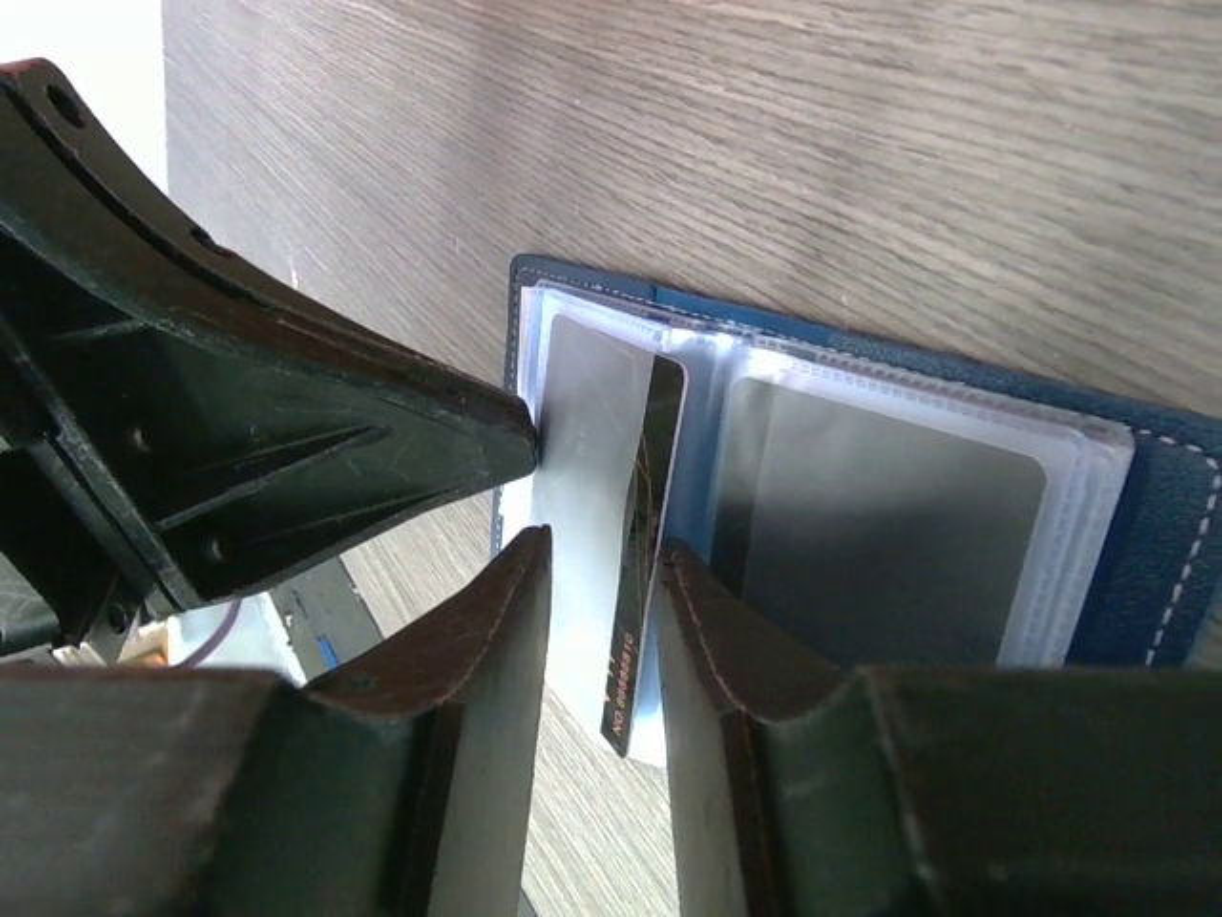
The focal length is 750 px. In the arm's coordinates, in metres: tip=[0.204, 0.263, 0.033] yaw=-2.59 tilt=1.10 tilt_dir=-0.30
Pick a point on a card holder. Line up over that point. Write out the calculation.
Card holder: at (1066, 497)
Where the gripper would land: (625, 543)
Offset right in the picture ≈ 0.078 m
Offset up in the picture ≈ 0.021 m
Picture right, in the arm's axes = (cos(yaw), sin(yaw)) = (cos(-2.59), sin(-2.59)) = (-0.852, -0.524)
Picture up, in the arm's axes = (-sin(yaw), cos(yaw)) = (0.524, -0.852)
Move = offset right × picture right + offset up × picture up = 0.078 × (-0.852, -0.524) + 0.021 × (0.524, -0.852) = (-0.055, -0.059) m
Target = tip + move = (0.204, 0.263) + (-0.055, -0.059) = (0.149, 0.204) m
Distance to move = √((-0.055)² + (-0.059)²) = 0.081 m
Lined up before moving (within 0.02 m)? 0.081 ≥ 0.02, so no
